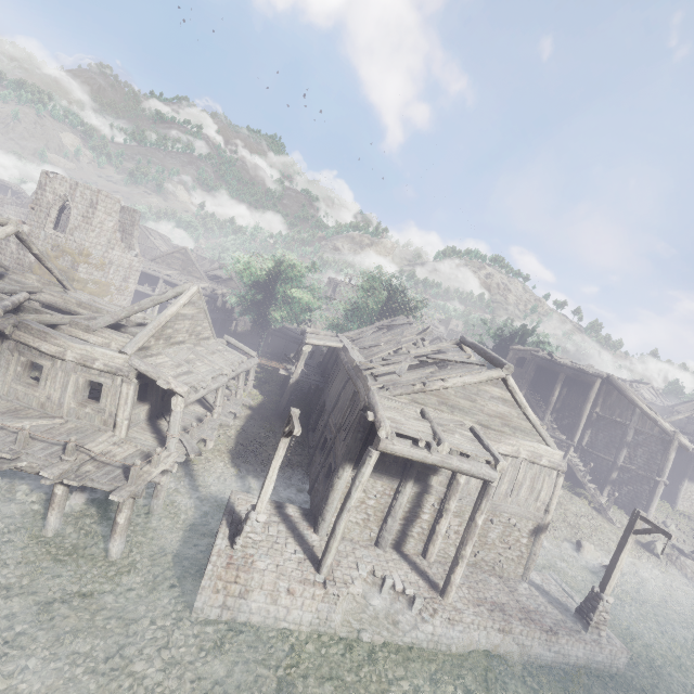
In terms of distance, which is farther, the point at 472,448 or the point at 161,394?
the point at 161,394

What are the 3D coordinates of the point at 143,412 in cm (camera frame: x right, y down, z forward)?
(-875, 282, 1493)

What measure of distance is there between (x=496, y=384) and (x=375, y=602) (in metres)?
9.10

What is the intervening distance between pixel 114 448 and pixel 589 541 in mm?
25951

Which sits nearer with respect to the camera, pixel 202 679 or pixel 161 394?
pixel 202 679

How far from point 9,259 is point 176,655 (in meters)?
35.4

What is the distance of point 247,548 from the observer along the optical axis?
1112 centimetres

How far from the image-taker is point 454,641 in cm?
1178

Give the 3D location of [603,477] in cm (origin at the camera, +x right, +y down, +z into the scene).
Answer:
(1918, 977, 2595)

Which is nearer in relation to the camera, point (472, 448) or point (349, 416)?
point (472, 448)

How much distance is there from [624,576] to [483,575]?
10364mm

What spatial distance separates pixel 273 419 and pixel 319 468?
761cm

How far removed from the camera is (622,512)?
2473 cm

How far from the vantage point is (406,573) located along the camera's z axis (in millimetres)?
13008

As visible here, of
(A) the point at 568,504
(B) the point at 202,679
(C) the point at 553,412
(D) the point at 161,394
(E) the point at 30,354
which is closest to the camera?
(B) the point at 202,679

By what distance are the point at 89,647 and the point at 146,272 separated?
1517 inches

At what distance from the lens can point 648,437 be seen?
2483cm

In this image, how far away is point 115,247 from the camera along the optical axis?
2923 centimetres

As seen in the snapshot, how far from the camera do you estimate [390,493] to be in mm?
13844

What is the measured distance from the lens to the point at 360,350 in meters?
22.1

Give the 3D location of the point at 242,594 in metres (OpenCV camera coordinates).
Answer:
(-3.13, 7.41, 10.38)

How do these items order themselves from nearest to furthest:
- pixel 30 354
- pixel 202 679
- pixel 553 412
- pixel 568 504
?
1. pixel 202 679
2. pixel 30 354
3. pixel 568 504
4. pixel 553 412

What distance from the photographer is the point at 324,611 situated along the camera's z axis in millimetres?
10875
